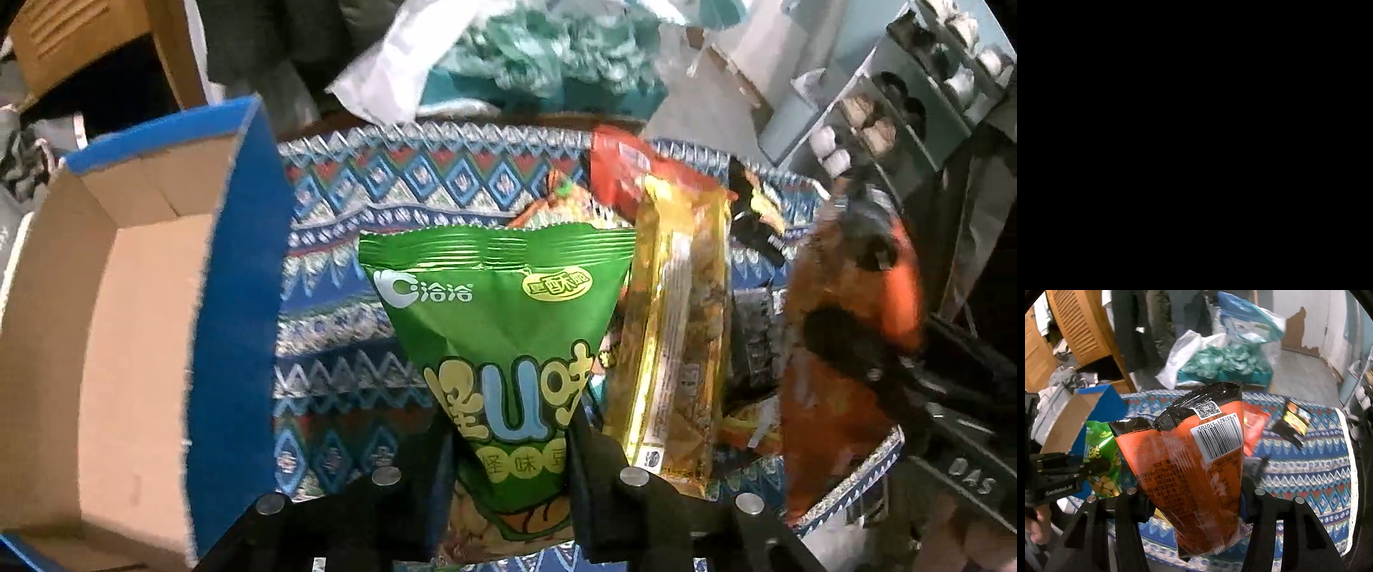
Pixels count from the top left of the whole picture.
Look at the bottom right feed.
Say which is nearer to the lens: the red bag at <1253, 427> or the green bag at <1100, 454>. green bag
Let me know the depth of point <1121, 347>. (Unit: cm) 49.9
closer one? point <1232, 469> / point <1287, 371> point <1232, 469>
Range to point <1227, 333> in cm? 44.7
